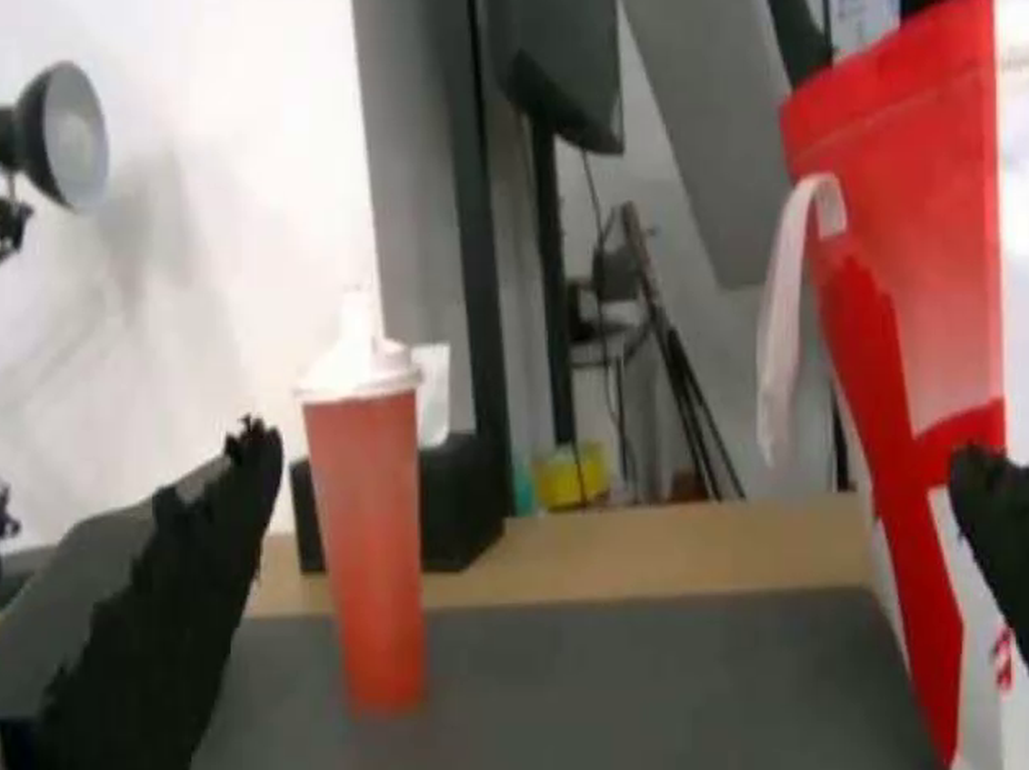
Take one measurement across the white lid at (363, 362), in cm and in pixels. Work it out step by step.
Actual size ≈ 6.3 cm
Edges: (333, 346), (412, 388)
Size in pixels = √((412 − 333)² + (388 − 346)²) = 89 px
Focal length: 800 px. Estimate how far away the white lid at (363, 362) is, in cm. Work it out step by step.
Depth = focal length × actual size / size in pixels = 800 × 6.3 / 89 = 56.6 cm
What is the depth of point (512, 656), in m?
0.621
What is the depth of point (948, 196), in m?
0.349
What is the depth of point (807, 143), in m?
0.430
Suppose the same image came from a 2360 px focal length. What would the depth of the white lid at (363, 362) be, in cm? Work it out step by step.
Depth = focal length × actual size / size in pixels = 2360 × 6.3 / 89 = 167.1 cm
